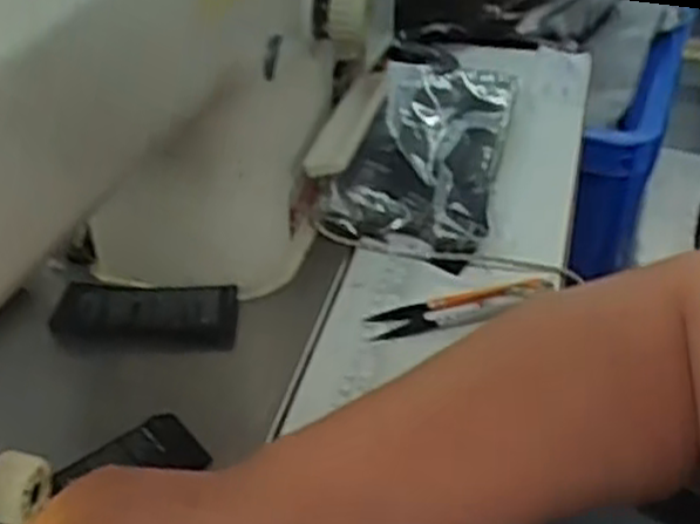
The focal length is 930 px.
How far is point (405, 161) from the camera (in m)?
0.58
